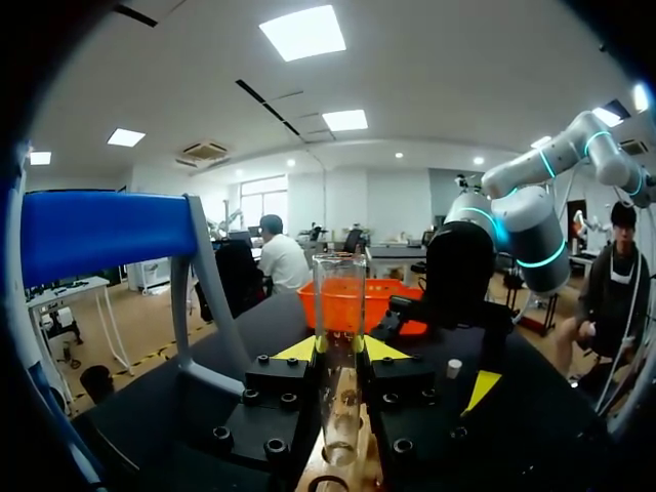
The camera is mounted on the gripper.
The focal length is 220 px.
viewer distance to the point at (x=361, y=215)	509.5 cm
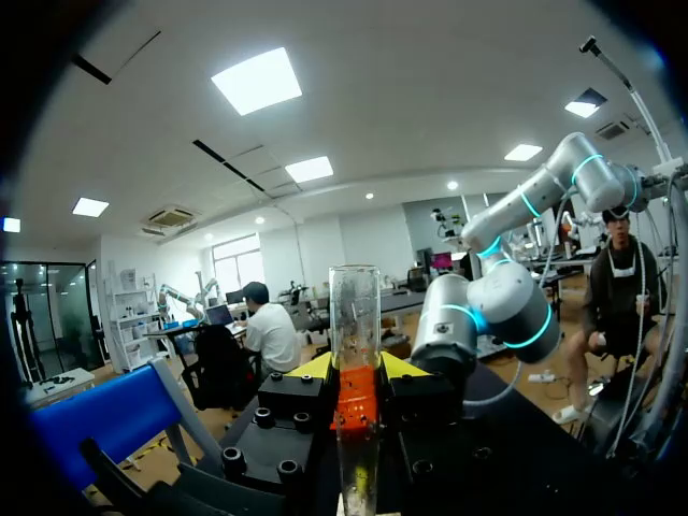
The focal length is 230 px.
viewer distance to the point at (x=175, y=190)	228.9 cm
